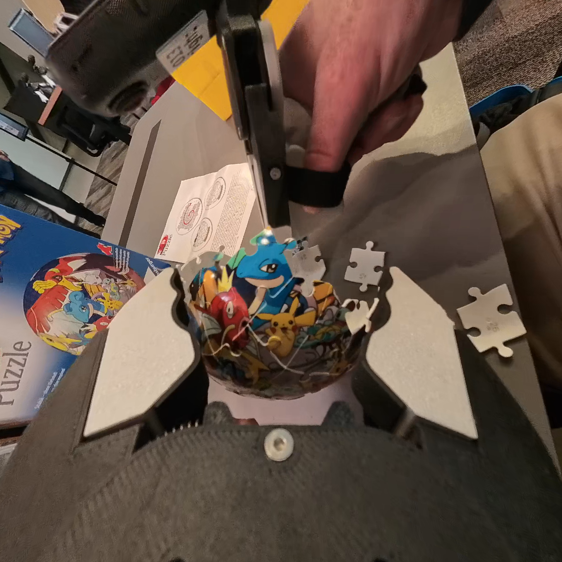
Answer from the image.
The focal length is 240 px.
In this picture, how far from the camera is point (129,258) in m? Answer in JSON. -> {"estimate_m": 0.32}
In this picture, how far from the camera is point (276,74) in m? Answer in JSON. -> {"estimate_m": 0.11}
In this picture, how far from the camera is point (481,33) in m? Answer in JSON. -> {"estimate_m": 0.91}
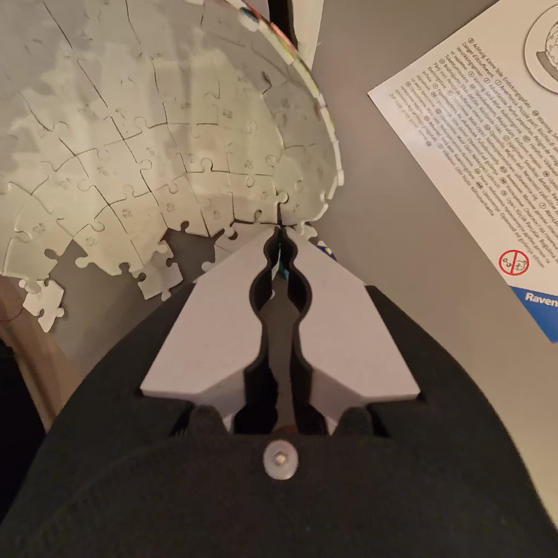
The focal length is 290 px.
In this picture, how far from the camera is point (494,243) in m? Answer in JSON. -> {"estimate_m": 0.14}
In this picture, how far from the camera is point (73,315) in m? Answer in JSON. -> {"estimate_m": 0.18}
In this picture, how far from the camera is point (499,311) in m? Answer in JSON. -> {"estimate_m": 0.14}
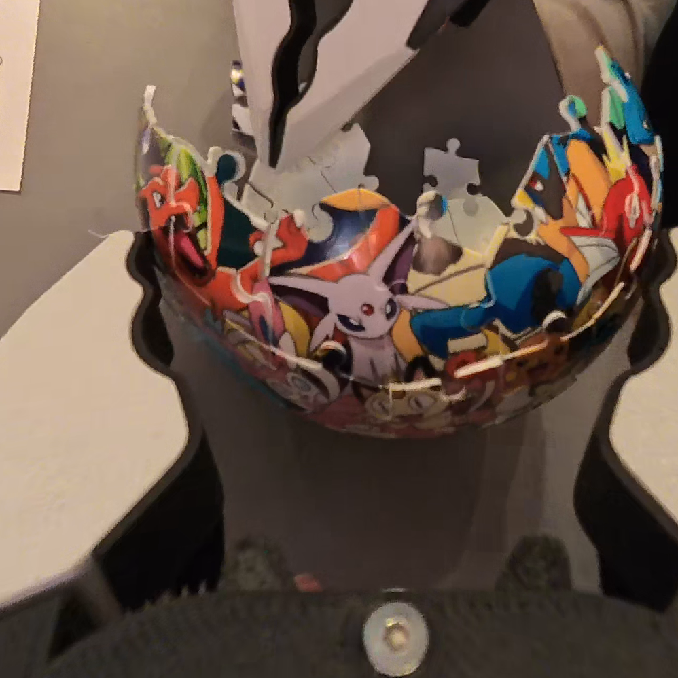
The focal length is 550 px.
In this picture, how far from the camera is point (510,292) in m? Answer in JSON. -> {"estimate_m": 0.10}
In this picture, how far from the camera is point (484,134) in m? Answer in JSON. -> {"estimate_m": 0.23}
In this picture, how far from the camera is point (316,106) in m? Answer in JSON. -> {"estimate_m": 0.16}
